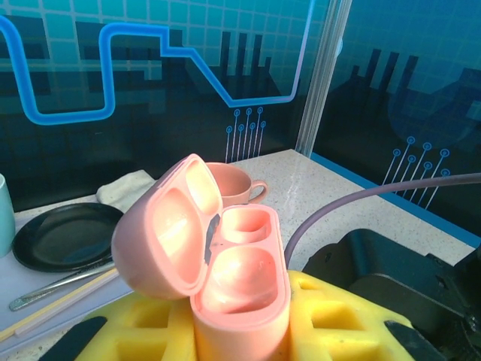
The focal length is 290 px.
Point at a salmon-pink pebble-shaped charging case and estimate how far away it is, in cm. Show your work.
Position in the image: (179, 246)
Endpoints: (148, 191), (285, 336)
Span in the image = √((285 - 148)² + (336 - 191)²) = 199 px
Physical span ≈ 4.5 cm
Depth = focal length × physical span / span in the image = 290 × 4.5 / 199 = 6.6 cm
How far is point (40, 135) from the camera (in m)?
0.460
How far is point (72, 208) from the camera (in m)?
0.464
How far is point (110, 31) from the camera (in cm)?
45.5
